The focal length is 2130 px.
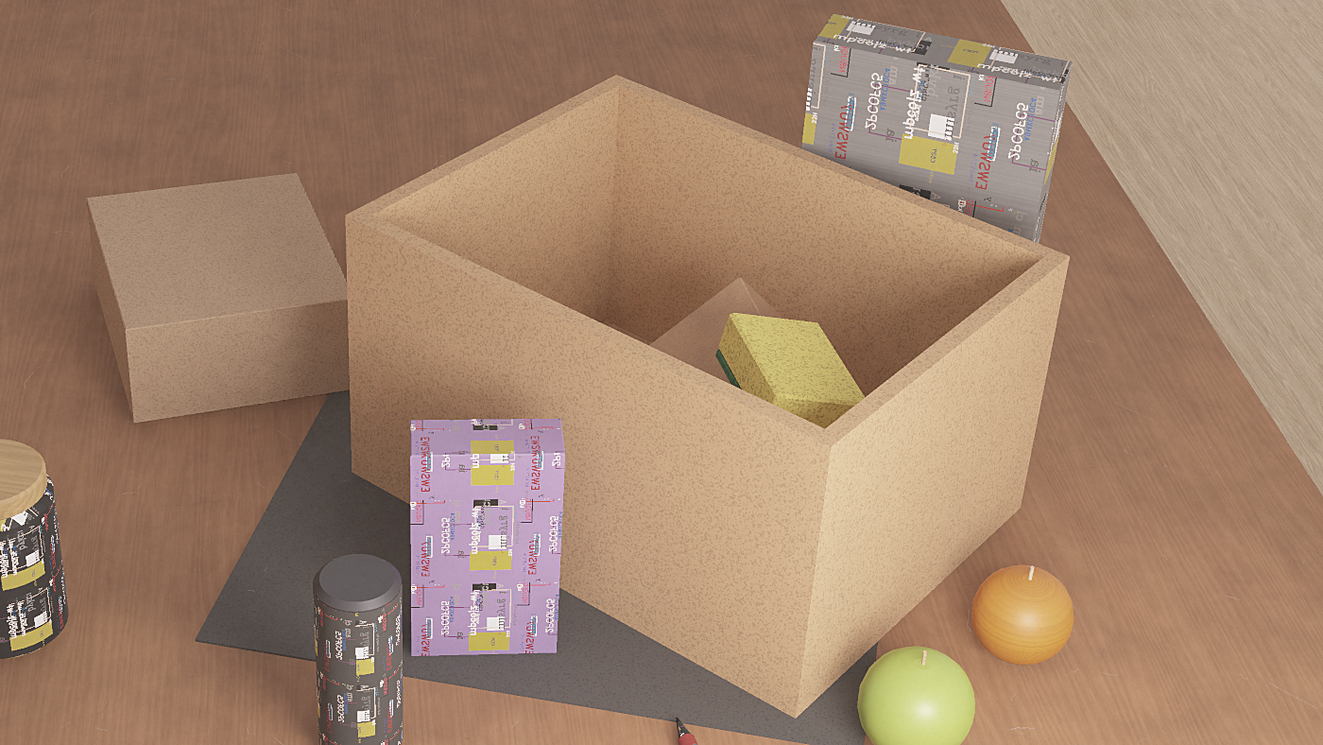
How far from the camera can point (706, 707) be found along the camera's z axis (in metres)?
1.393

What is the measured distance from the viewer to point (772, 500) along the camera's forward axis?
131.7cm

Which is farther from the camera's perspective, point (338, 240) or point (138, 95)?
point (138, 95)

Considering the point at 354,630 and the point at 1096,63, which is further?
the point at 1096,63

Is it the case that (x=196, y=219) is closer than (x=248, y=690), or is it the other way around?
(x=248, y=690)

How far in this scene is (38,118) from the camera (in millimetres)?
2006

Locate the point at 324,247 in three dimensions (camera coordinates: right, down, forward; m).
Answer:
(-0.266, -0.099, 1.678)

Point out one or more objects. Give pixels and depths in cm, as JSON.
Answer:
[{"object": "can", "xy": [358, 651], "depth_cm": 127.4}, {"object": "box", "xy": [219, 296], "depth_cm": 161.0}]

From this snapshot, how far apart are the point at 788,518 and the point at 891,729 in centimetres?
14.8

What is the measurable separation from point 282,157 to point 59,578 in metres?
0.672

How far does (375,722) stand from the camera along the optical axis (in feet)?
4.300

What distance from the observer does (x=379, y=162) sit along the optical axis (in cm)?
197.7

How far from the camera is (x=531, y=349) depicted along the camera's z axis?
139.6cm

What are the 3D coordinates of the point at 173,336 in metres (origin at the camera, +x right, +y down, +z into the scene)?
(-0.363, -0.027, 1.582)

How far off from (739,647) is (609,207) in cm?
44.8

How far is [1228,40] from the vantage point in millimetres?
4234

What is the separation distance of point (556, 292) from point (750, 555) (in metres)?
0.407

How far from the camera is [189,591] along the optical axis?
57.47 inches
